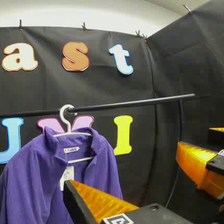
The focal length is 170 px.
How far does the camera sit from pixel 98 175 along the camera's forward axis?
540mm

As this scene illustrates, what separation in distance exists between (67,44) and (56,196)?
104.4 cm

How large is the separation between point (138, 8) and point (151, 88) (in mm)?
1453

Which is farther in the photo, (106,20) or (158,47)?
(106,20)

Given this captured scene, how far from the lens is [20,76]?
2.884ft

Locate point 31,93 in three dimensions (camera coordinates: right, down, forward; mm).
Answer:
(-478, -128, 907)

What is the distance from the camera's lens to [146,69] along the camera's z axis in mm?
1347

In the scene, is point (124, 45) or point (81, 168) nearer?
point (81, 168)

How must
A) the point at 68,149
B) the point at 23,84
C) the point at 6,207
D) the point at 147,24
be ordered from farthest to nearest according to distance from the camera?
the point at 147,24 > the point at 23,84 > the point at 68,149 > the point at 6,207

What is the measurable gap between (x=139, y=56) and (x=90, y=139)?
1.044m

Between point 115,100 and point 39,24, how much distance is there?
2.776ft

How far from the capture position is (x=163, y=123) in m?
1.275

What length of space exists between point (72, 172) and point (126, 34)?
128.5 centimetres

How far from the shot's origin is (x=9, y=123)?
0.808 metres

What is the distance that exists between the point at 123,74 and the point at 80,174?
0.915 meters

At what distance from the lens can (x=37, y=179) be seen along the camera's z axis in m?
0.394

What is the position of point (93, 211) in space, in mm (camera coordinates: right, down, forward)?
(-3, 79, 101)

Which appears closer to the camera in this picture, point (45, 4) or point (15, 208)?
point (15, 208)

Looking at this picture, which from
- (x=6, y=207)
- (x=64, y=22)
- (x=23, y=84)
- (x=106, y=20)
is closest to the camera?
(x=6, y=207)

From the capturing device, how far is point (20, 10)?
1.158 meters

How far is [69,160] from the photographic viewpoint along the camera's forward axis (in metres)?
0.513

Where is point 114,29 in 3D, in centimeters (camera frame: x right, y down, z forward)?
(10.2, -79.5, 132.6)

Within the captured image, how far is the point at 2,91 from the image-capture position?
0.810m
